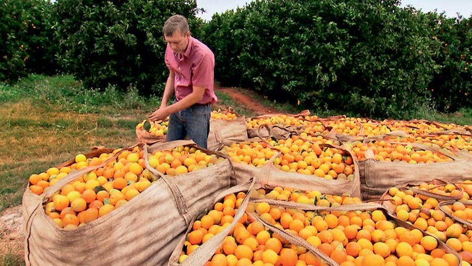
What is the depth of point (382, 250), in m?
1.967
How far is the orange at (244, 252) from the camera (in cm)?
194.2
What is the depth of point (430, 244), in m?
2.016
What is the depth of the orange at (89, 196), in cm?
220.9
